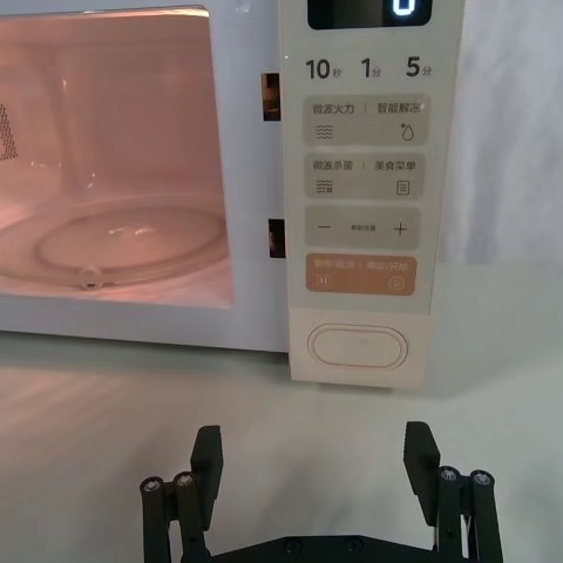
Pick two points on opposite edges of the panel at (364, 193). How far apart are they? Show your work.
Physical span ≈ 7.7 cm
Edges: (285, 193), (442, 193)
Span in the image = 442 - 285 = 157 px
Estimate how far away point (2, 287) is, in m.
0.332
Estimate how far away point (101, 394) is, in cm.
29.8
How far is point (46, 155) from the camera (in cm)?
52.2
